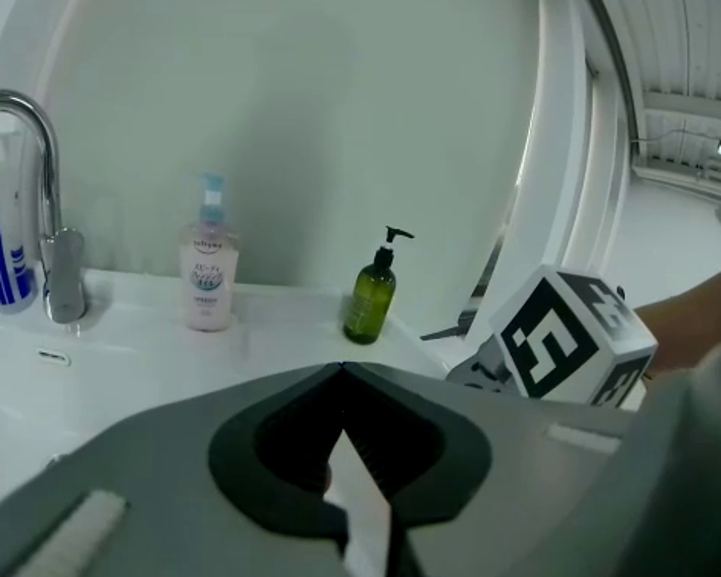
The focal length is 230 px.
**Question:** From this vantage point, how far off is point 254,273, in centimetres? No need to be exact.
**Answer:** 52 cm

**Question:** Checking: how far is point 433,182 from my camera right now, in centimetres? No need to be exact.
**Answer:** 66 cm

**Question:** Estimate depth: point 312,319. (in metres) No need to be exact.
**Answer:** 0.37 m

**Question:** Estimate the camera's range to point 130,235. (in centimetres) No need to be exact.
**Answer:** 33 cm

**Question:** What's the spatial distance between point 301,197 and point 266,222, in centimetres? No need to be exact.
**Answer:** 10 cm

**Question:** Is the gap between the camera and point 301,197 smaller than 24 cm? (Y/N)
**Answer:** N

